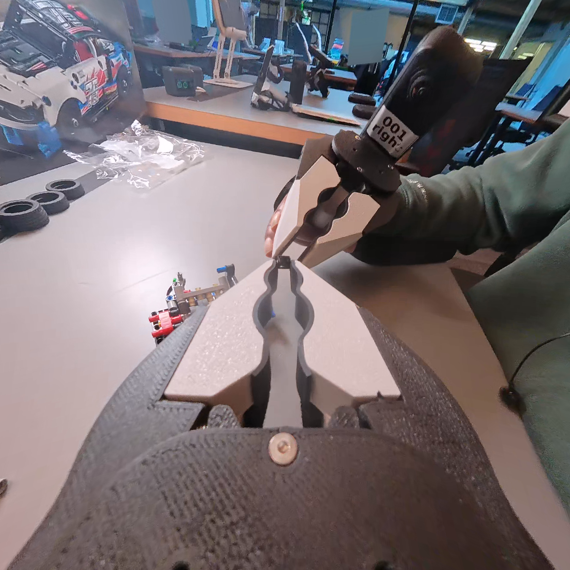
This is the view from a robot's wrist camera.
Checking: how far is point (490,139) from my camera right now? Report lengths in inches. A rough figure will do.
135 in.
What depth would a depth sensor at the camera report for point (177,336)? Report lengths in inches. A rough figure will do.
Roughly 3 in from the viewpoint.
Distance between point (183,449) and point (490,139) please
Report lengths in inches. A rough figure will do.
It comes to 196 in.
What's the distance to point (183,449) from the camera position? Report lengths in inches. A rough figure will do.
2 in, roughly.
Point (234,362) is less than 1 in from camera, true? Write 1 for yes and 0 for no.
0
